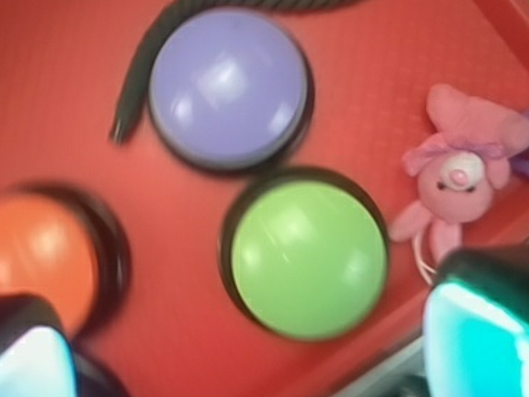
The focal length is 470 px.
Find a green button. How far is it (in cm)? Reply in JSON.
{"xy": [309, 249], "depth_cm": 21.5}
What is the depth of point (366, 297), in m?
0.215
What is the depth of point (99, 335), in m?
0.247
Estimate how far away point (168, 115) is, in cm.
22.2
